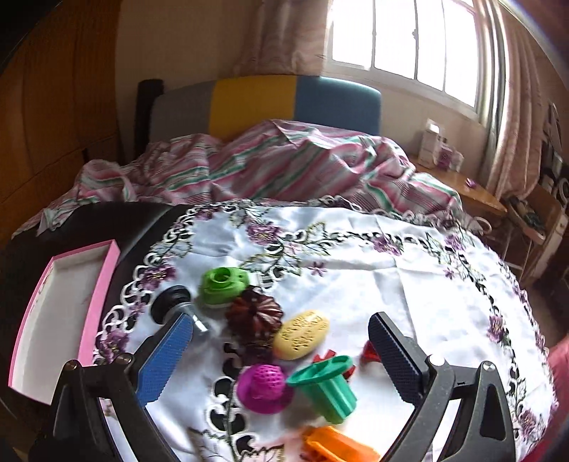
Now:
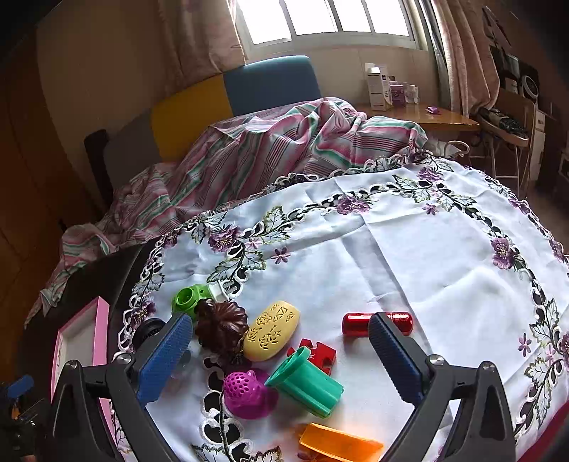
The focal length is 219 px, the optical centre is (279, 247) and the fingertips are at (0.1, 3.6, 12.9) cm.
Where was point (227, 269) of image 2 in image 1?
[262, 263]
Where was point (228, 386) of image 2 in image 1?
[260, 377]
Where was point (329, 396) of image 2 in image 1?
[347, 405]
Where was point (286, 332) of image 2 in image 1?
[317, 339]
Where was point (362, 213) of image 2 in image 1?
[395, 256]
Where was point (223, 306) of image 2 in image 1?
[261, 298]
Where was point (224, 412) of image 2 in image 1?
[233, 401]
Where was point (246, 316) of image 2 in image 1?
[282, 314]
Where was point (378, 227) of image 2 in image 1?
[405, 273]
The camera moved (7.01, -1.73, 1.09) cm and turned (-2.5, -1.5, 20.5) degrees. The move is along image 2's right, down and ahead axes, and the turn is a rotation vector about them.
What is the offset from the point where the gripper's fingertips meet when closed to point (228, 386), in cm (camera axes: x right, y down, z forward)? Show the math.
In image 1: (260, 377)
Lens distortion: too large to triangulate
Depth ~ 15.5 cm
Right of the camera ~ -4.3 cm
Down from the camera ~ 11.8 cm
Offset = (right, down, depth) - fingertips = (-4.3, 11.8, 15.5) - (0.1, 3.6, 12.9) = (-4.4, 8.2, 2.6) cm
Would closing now pinch that exact spot? no
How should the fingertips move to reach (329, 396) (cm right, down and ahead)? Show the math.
In image 1: (347, 405)
Lens distortion: too large to triangulate
Depth ~ 14.5 cm
Right of the camera ~ 4.1 cm
Down from the camera ~ 12.1 cm
Offset = (right, down, depth) - fingertips = (4.1, 12.1, 14.5) - (0.1, 3.6, 12.9) = (4.0, 8.5, 1.6) cm
Would closing now pinch that exact spot? no
